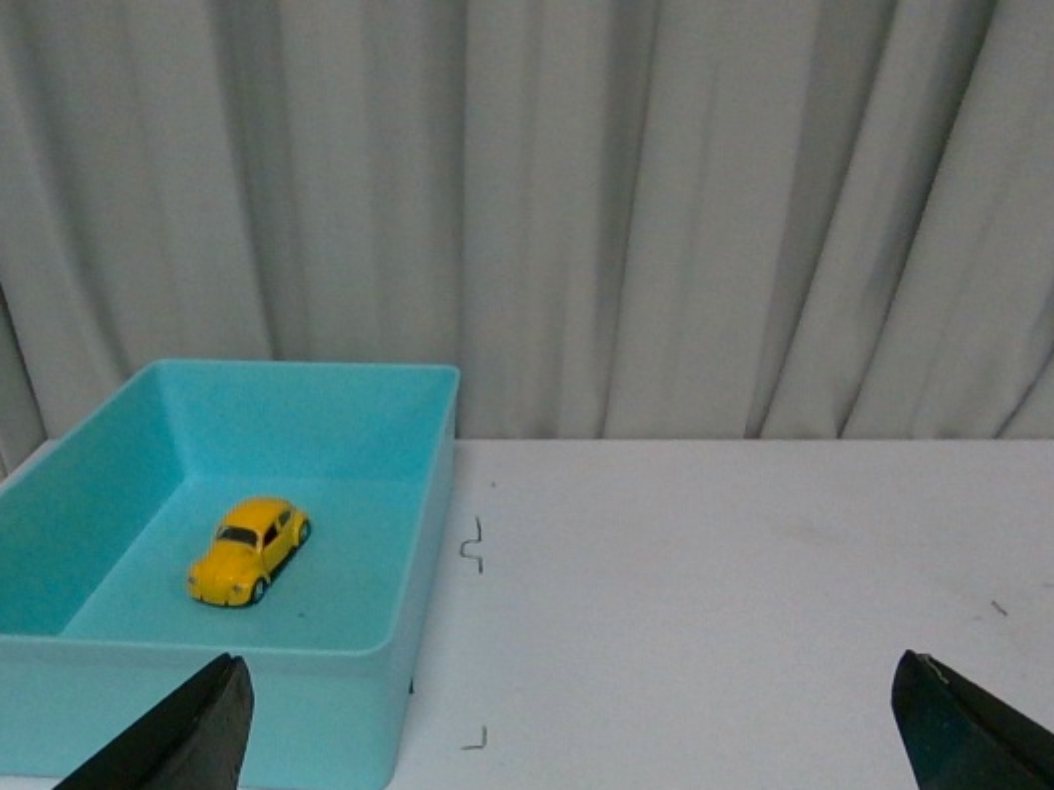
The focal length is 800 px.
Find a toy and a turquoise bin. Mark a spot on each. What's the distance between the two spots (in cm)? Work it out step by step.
Toy: pixel (259, 532), depth ≈ 50.2 cm
Turquoise bin: pixel (51, 620), depth ≈ 47.1 cm
Difference in the image plane ≈ 12.6 cm
Depth difference = 50.2 - 47.1 = 3.1 cm
Straight-line distance = √(difference in the image plane² + depth difference²) = √(12.6² + 3.1²) = 13.0 cm
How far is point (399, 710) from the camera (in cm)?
39.0
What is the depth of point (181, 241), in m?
0.57
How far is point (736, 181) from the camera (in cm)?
55.2
